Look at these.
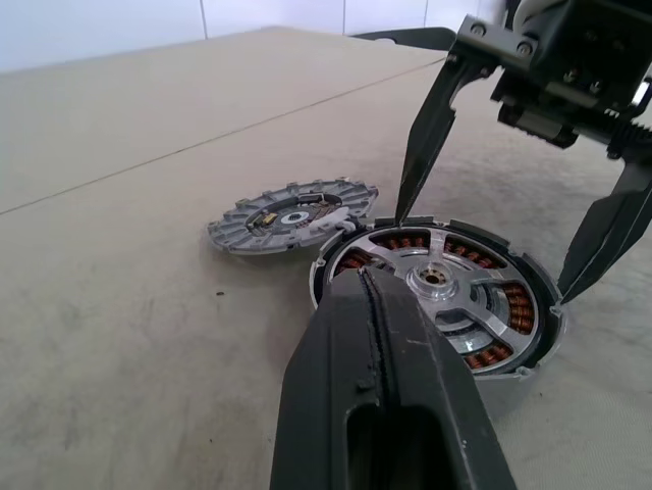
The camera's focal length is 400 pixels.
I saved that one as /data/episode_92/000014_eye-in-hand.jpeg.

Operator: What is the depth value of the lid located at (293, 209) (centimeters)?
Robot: 22.2
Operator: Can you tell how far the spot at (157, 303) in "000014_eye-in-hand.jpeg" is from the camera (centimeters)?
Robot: 17.7
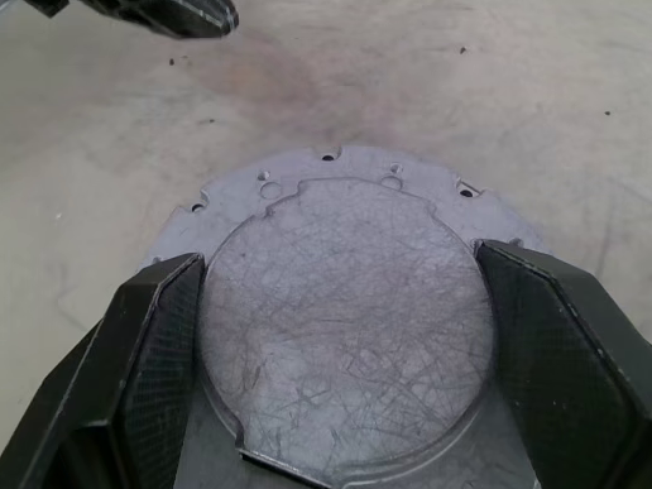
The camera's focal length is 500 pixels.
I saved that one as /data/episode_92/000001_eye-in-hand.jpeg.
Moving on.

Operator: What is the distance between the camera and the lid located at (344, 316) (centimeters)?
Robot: 9.2
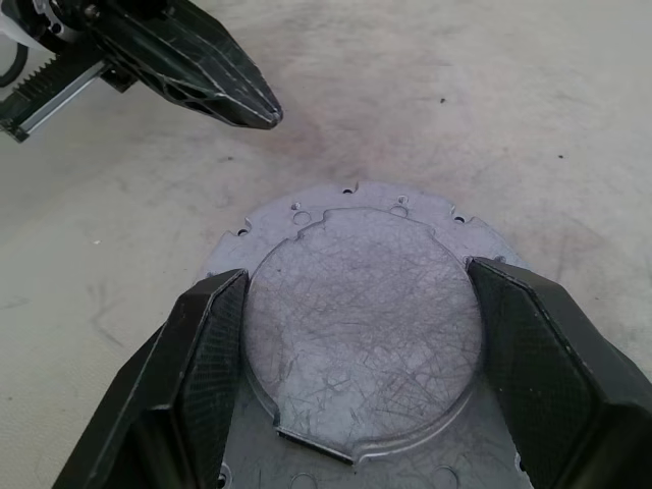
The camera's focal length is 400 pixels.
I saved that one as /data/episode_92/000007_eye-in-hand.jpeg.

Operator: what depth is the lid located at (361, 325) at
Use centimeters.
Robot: 9.4
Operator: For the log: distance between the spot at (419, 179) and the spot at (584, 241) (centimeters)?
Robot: 6.4
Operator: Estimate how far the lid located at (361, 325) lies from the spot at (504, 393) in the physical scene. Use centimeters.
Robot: 3.3
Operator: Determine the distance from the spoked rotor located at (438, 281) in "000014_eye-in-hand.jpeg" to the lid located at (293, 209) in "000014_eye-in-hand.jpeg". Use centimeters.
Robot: 9.8
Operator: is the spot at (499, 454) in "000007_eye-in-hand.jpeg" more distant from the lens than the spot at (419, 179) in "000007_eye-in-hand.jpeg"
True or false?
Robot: False
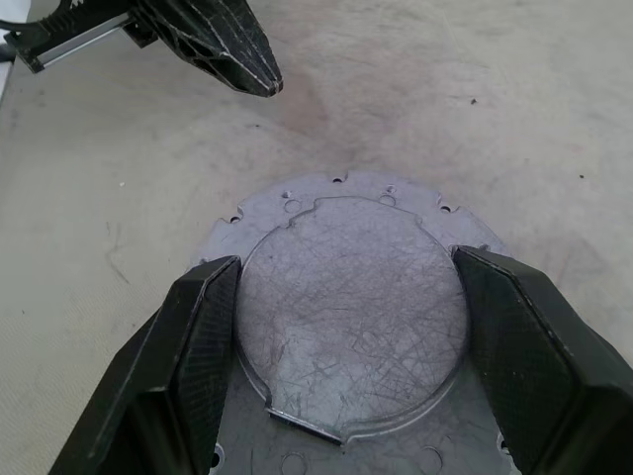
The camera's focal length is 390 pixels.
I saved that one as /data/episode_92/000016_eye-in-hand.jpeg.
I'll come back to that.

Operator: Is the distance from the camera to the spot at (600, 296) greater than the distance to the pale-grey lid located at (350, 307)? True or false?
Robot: True
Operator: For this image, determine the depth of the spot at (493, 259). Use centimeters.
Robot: 8.7
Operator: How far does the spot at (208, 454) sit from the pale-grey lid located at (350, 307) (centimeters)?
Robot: 4.3
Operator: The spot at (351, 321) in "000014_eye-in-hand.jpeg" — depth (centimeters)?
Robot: 7.1
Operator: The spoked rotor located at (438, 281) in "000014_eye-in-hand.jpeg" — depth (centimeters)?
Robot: 15.3
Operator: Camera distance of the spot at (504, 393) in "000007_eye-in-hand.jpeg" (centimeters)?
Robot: 8.0
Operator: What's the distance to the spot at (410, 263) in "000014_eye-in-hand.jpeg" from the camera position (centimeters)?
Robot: 16.2
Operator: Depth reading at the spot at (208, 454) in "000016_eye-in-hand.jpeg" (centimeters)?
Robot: 7.0
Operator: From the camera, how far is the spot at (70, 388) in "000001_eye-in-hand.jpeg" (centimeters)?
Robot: 6.1
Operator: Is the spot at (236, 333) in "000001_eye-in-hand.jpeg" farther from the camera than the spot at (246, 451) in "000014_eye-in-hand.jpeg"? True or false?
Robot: False
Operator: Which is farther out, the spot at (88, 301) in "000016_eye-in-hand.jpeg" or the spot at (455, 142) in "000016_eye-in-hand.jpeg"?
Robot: spot at (455, 142) in "000016_eye-in-hand.jpeg"
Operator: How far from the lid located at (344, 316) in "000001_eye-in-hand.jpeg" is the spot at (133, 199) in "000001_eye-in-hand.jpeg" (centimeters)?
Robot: 8.9
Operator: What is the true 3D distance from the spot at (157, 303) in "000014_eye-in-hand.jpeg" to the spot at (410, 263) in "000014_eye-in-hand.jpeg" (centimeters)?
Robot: 11.1
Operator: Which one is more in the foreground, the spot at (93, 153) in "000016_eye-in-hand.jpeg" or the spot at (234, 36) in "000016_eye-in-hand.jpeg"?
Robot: spot at (234, 36) in "000016_eye-in-hand.jpeg"
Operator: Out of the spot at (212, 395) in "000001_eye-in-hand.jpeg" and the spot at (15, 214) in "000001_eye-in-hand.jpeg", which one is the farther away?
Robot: spot at (15, 214) in "000001_eye-in-hand.jpeg"
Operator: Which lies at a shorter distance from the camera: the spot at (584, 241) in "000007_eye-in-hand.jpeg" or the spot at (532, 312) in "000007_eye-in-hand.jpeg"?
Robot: spot at (532, 312) in "000007_eye-in-hand.jpeg"
